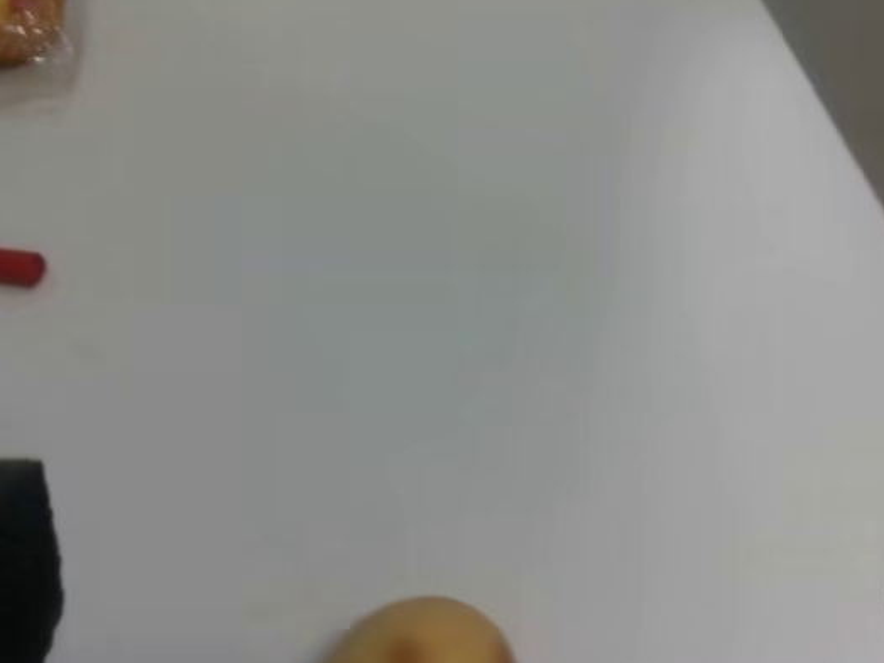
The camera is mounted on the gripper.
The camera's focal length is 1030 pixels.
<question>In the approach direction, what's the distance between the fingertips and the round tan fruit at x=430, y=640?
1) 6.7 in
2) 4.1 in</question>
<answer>1</answer>
